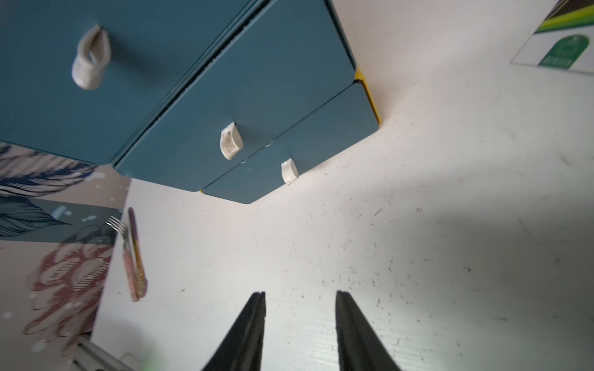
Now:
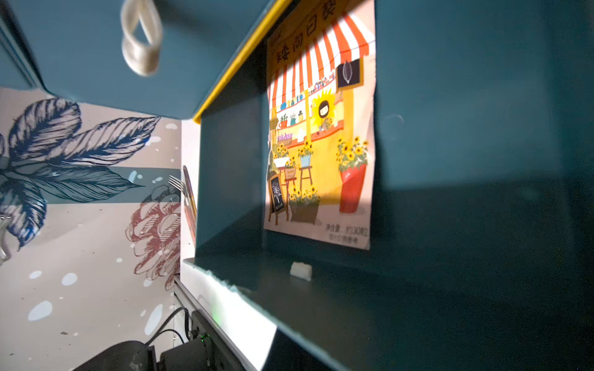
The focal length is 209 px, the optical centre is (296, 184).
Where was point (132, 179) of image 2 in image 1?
[57, 215]
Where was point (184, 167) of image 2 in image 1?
[129, 208]
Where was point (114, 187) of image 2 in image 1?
[29, 222]
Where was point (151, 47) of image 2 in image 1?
moved
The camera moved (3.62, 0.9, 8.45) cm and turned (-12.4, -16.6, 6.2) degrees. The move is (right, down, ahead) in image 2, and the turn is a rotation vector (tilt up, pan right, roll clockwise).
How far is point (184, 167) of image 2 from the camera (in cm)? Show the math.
Match in image 1: (129, 208)
Lens distortion: small
Corrected for the turn = (129, 208) rotated by (12.4, 16.6, -6.2) degrees = (213, 174)
Parallax in x = 213 - 184 = 29 px
Pixels from centre = 213 - 296 = -83 px
Depth = (focal length * move right - pixels from centre * move ahead) / parallax = (209 * 3.62 - (-83) * 8.45) / 29 = (756.58 - (-701.35)) / 29 = 1457.93 / 29 = 50.3 cm
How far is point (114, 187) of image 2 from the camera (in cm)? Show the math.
Match in image 1: (29, 222)
Lens distortion: small
Corrected for the turn = (29, 222) rotated by (12.4, 16.6, -6.2) degrees = (153, 191)
Parallax in x = 153 - 114 = 39 px
Pixels from centre = 153 - 296 = -143 px
Depth = (focal length * move right - pixels from centre * move ahead) / parallax = (209 * 3.62 - (-143) * 8.45) / 39 = (756.58 - (-1208.35)) / 39 = 1964.93 / 39 = 50.4 cm
